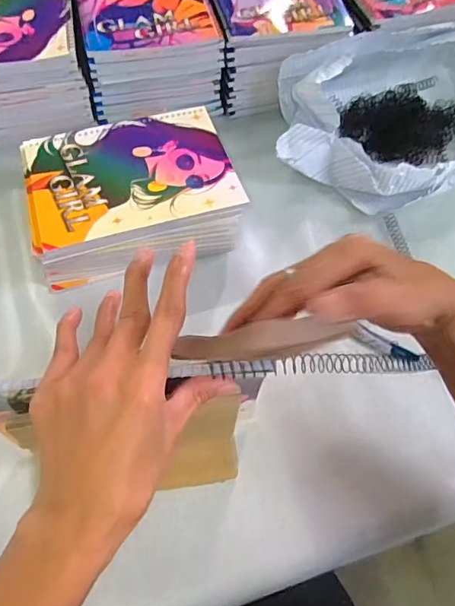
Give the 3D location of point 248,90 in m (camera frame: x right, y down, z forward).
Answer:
(0.026, -0.269, 0.599)

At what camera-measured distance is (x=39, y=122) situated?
565 millimetres

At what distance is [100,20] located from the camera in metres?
0.536

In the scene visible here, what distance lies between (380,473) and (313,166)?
34.2 cm

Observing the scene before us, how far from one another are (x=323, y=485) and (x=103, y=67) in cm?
48.7

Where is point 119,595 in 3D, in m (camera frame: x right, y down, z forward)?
(-0.080, 0.217, 0.353)

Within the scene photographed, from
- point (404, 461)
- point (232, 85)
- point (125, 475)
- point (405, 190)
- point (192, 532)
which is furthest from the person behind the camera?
point (232, 85)

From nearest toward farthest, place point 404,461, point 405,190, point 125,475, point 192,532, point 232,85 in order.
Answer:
1. point 125,475
2. point 192,532
3. point 404,461
4. point 405,190
5. point 232,85

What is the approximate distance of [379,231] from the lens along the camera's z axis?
1.782 ft

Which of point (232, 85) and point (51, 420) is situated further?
point (232, 85)

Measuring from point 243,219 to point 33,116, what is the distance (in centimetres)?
27.9

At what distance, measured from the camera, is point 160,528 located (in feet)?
1.226

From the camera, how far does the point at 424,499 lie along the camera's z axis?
41.2 cm

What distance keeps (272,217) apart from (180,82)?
0.666 feet

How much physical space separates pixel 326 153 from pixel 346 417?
0.996ft

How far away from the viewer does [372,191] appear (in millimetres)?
543

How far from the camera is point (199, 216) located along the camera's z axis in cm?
45.2

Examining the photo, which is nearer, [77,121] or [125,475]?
[125,475]

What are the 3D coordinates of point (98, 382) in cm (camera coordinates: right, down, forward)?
(-6.5, 4.0, 23.9)

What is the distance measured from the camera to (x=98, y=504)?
0.233 m

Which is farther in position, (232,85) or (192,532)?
(232,85)

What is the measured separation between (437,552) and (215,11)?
1214 mm

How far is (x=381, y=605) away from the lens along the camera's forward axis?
1.130 metres
